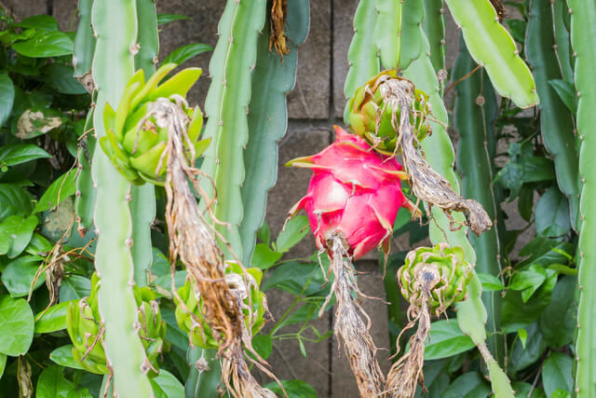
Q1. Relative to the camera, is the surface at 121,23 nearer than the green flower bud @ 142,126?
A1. no

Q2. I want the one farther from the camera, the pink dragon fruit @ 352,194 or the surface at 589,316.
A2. the surface at 589,316

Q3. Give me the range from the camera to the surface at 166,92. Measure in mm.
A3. around 584 mm

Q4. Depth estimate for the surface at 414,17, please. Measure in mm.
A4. around 763 mm

